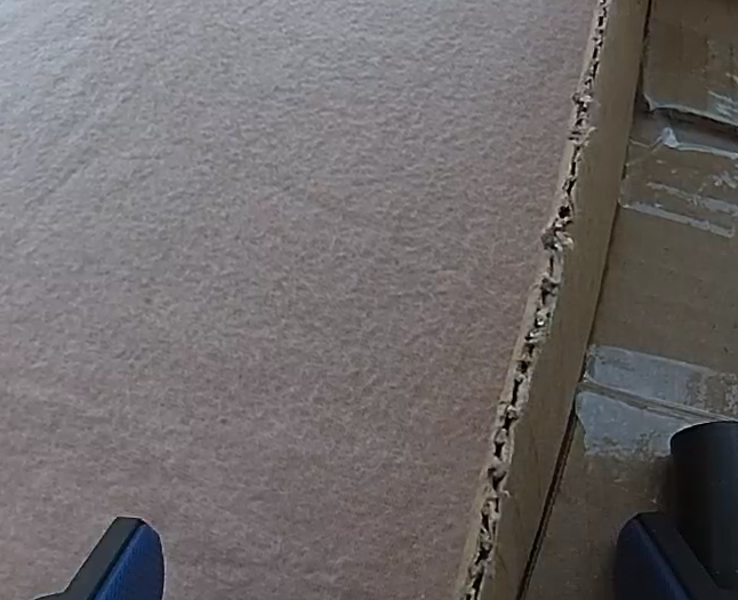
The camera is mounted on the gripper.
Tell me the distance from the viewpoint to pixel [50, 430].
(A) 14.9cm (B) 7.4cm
(A)
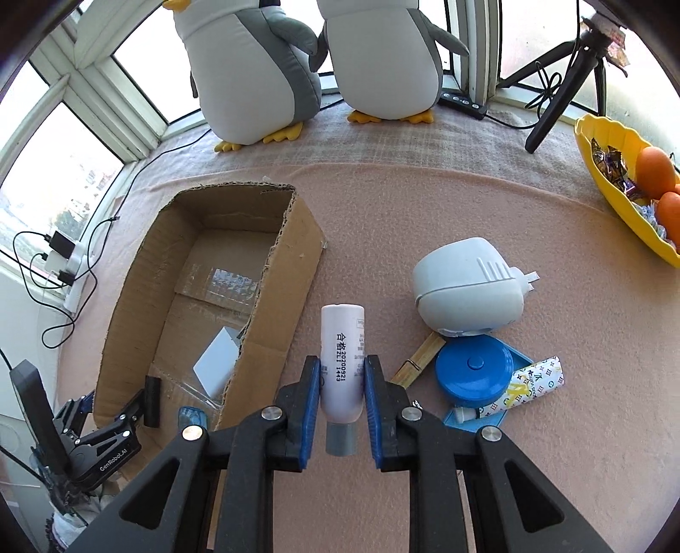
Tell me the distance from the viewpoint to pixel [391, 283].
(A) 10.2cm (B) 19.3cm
(B)
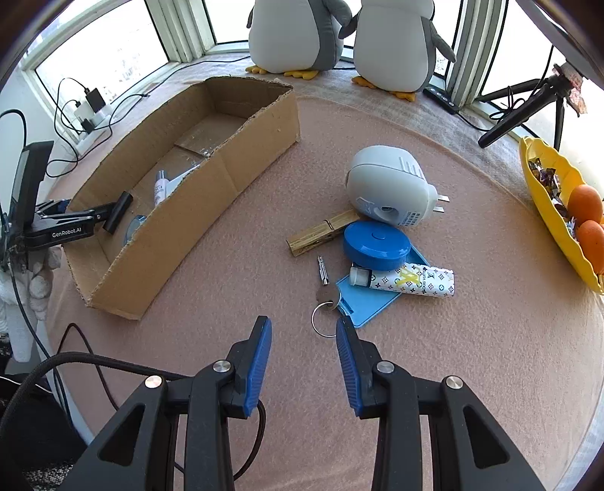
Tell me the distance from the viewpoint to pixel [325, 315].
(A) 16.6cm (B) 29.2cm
(A)
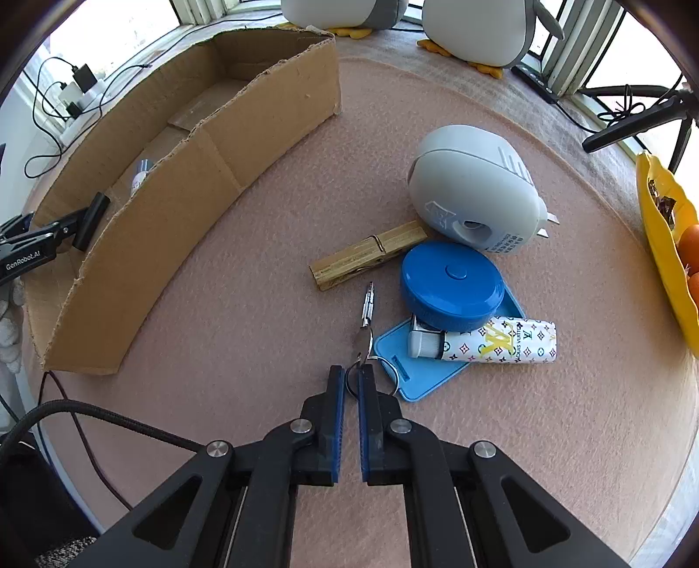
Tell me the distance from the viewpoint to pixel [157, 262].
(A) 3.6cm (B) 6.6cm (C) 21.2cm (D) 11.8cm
(D)
